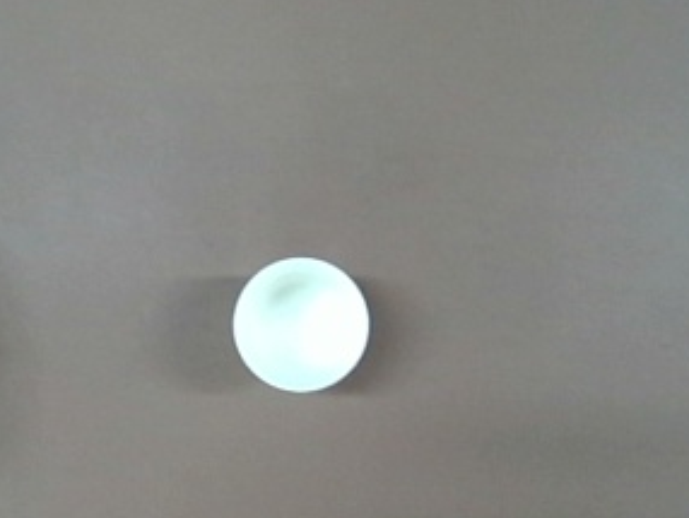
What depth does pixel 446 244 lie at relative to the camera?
0.630 metres

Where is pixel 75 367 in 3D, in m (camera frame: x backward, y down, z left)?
(-0.611, 0.073, 0.181)

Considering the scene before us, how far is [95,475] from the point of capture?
1.995 feet

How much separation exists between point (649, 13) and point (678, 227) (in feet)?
0.451

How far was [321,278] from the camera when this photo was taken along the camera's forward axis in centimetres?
53.7

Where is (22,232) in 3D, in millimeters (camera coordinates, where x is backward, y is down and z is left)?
(-613, -18, 216)

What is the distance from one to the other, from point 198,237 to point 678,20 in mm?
336

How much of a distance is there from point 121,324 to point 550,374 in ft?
0.938

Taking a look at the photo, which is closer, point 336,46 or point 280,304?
point 280,304

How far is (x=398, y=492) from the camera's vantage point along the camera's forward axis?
62.0cm

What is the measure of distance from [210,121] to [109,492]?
257 mm

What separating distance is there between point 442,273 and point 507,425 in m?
0.109

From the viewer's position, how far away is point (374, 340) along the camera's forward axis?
2.048 feet

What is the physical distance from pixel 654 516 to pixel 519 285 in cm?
17.8

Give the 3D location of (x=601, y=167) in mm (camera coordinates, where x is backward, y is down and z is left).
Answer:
(-638, -57, -163)

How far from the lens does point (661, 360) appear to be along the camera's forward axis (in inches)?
25.01

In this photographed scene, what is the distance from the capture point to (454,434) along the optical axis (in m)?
0.624

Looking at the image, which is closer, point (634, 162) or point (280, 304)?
point (280, 304)

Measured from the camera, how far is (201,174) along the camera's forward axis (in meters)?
0.622

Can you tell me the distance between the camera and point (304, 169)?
0.626 m

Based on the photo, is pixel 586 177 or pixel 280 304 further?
pixel 586 177
